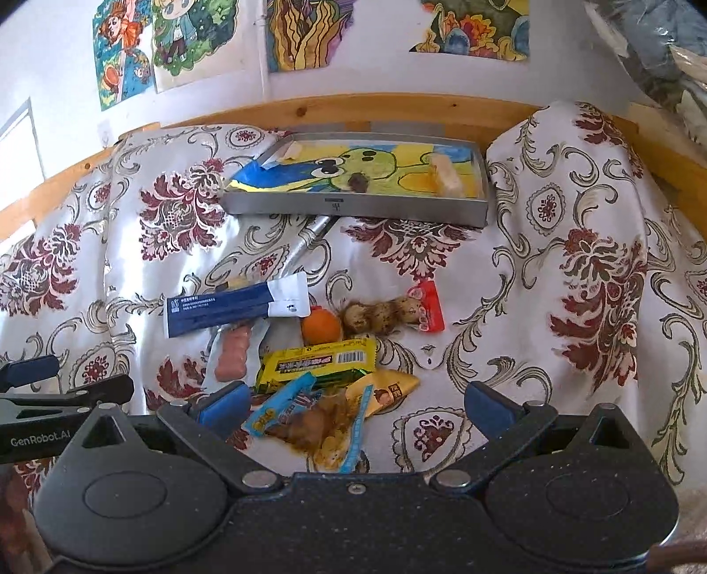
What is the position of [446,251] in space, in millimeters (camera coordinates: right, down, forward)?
(95, -56, 341)

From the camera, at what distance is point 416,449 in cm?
20.7

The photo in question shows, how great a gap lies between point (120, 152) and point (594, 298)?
71.0 cm

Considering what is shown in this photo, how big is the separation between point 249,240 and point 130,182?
23.2cm

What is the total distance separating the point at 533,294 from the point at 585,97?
1.732ft

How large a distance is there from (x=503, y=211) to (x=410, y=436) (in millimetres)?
276

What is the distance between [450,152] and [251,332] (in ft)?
1.439

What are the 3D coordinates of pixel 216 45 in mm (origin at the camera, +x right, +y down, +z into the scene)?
(-305, -561, 503)

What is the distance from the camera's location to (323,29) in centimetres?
47.7

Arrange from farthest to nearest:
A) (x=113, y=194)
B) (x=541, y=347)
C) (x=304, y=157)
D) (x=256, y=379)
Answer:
1. (x=304, y=157)
2. (x=113, y=194)
3. (x=256, y=379)
4. (x=541, y=347)

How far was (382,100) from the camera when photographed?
506mm

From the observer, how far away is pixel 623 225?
0.791ft

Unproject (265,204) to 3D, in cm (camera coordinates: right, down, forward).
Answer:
(-12.1, -13.1, 40.9)

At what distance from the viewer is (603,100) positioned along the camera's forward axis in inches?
17.33

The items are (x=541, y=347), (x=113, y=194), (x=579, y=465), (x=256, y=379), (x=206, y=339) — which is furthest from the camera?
(x=113, y=194)

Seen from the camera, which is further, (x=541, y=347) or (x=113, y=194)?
(x=113, y=194)

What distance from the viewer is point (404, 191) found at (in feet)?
1.420

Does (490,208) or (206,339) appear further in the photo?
(490,208)

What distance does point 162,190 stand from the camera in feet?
1.381

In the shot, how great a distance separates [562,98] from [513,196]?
0.364 metres

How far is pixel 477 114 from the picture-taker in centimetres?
48.7

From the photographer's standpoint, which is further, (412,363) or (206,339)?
(206,339)

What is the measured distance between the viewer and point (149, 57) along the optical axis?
0.514 metres
